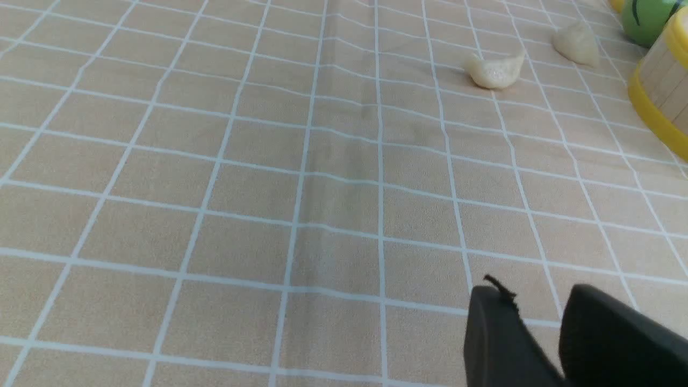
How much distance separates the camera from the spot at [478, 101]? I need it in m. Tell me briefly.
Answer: About 0.378 metres.
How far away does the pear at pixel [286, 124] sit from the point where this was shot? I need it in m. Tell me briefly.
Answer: I can't tell, because I don't see any pear.
